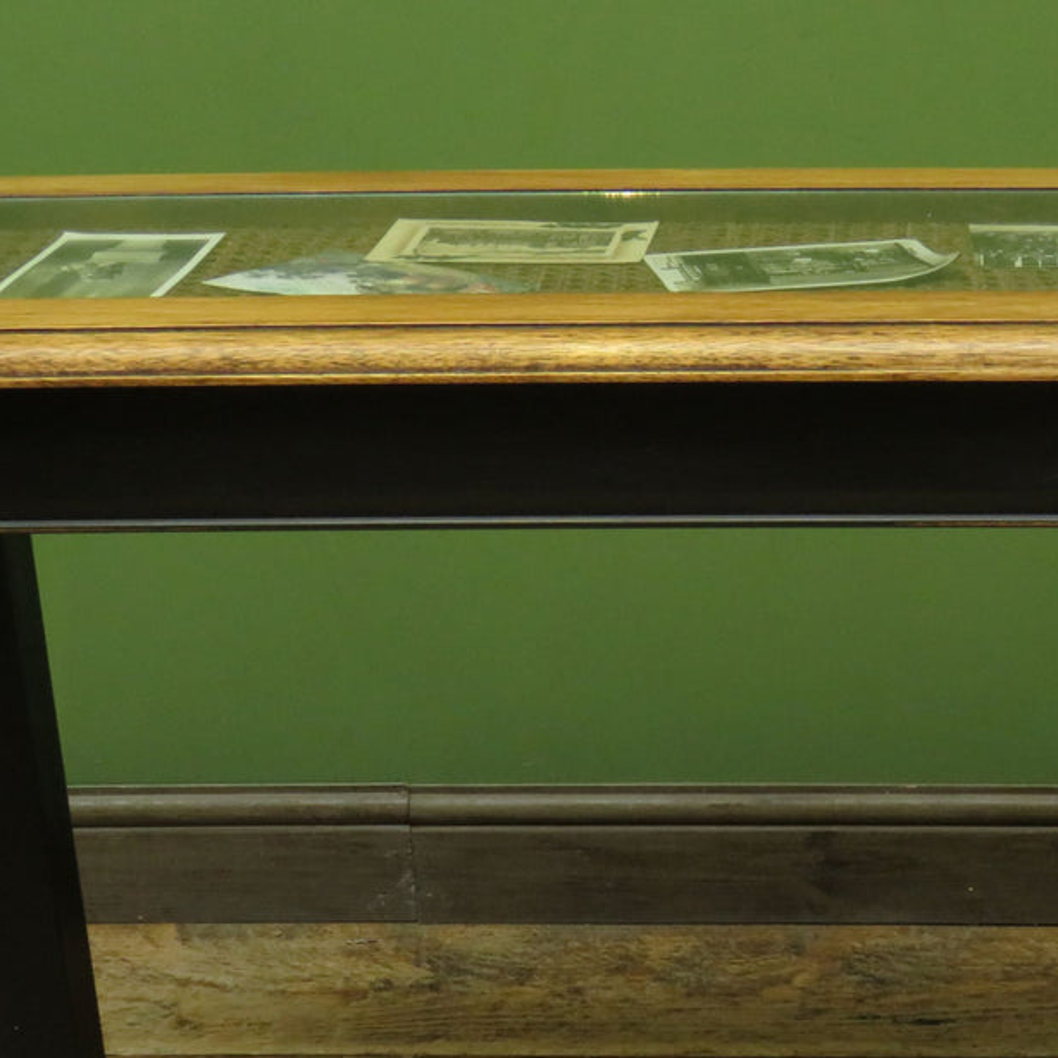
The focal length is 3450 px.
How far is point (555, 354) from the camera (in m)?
1.641
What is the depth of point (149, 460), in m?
1.700
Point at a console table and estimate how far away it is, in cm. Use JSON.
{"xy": [795, 416], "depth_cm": 168.8}
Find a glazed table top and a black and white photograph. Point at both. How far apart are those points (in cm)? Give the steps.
Glazed table top: pixel (791, 276), depth: about 179.7 cm
Black and white photograph: pixel (359, 276), depth: about 181.1 cm
Difference in the image plane: about 22.8 cm
Depth difference = 181.1 - 179.7 = 1.4 cm
Total distance = sqrt(difference in the image plane^2 + depth difference^2) = sqrt(22.8^2 + 1.4^2) = 22.8 cm
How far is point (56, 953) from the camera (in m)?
2.170
